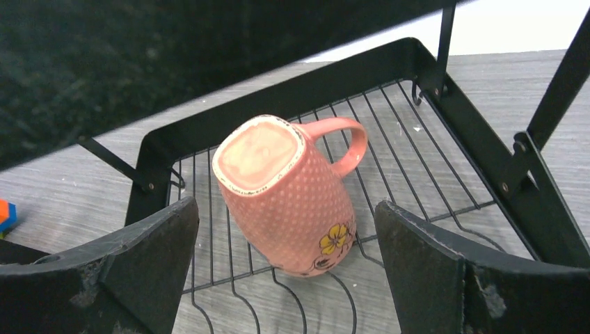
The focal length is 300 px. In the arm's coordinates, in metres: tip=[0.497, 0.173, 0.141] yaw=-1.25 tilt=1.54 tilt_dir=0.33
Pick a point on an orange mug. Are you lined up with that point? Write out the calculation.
Orange mug: at (281, 186)
Where the gripper would land if lowered vertically: (297, 228)
Offset right in the picture ≈ -0.001 m
Offset up in the picture ≈ 0.010 m
Picture right, in the arm's axes = (cos(yaw), sin(yaw)) = (cos(-1.25), sin(-1.25)) = (0.315, -0.949)
Picture up, in the arm's axes = (-sin(yaw), cos(yaw)) = (0.949, 0.315)
Move = offset right · picture right + offset up · picture up = -0.001 · (0.315, -0.949) + 0.010 · (0.949, 0.315) = (0.009, 0.004) m
Target = tip + move = (0.497, 0.173) + (0.009, 0.004) = (0.506, 0.177) m
Length of the move = √(0.009² + 0.004²) = 0.010 m
Lined up (within 0.02 m)? 0.010 < 0.02, so yes
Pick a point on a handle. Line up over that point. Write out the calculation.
Handle: at (326, 125)
Where the gripper would land if lowered vertically: (297, 228)
Offset right in the picture ≈ 0.023 m
Offset up in the picture ≈ 0.058 m
Picture right, in the arm's axes = (cos(yaw), sin(yaw)) = (cos(-1.25), sin(-1.25)) = (0.315, -0.949)
Picture up, in the arm's axes = (-sin(yaw), cos(yaw)) = (0.949, 0.315)
Move = offset right · picture right + offset up · picture up = 0.023 · (0.315, -0.949) + 0.058 · (0.949, 0.315) = (0.062, -0.004) m
Target = tip + move = (0.497, 0.173) + (0.062, -0.004) = (0.559, 0.169) m
Length of the move = √(0.062² + (-0.004)²) = 0.062 m
Lined up before moving (within 0.02 m)? 0.062 ≥ 0.02, so no
